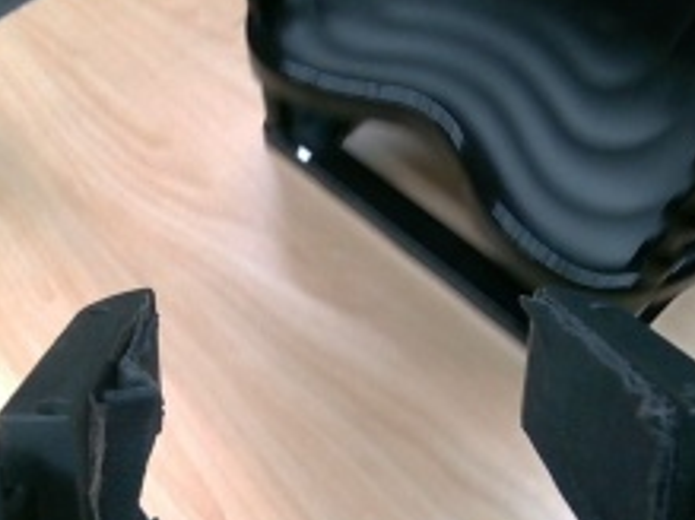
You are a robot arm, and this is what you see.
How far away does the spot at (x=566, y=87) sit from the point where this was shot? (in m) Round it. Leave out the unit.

0.34

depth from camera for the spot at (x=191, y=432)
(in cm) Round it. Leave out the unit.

37

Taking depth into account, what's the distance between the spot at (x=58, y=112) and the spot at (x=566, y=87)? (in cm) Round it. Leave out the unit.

36

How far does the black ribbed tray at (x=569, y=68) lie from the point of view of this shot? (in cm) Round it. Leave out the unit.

35

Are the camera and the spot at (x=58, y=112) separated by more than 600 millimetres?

no

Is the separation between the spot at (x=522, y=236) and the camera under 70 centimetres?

yes

